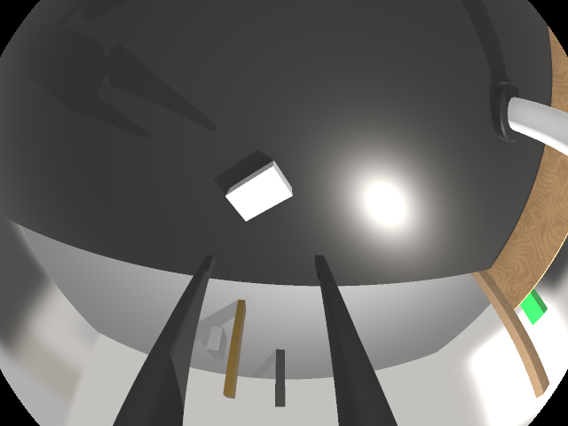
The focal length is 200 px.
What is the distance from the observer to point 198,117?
171mm

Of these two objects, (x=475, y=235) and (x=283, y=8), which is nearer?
(x=283, y=8)

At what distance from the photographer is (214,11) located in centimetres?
11.3

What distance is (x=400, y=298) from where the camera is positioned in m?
1.65

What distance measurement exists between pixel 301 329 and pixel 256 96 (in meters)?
2.17

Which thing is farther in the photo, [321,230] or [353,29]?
[321,230]

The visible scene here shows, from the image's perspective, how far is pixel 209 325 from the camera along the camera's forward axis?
6.128 ft

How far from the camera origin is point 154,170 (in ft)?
0.65

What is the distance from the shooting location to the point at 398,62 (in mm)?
138

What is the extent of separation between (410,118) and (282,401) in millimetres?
2624

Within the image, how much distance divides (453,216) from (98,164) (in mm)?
520

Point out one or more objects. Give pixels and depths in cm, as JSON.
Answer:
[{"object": "block", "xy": [259, 191], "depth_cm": 19.2}]

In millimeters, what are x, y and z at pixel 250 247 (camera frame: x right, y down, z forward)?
(-43, 44, 253)

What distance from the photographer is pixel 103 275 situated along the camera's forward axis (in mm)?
1557

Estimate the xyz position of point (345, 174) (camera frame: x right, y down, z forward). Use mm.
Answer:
(65, -41, 203)

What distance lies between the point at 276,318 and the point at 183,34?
1989 millimetres

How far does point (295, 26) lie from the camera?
0.13 metres

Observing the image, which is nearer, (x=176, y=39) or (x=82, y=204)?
(x=176, y=39)
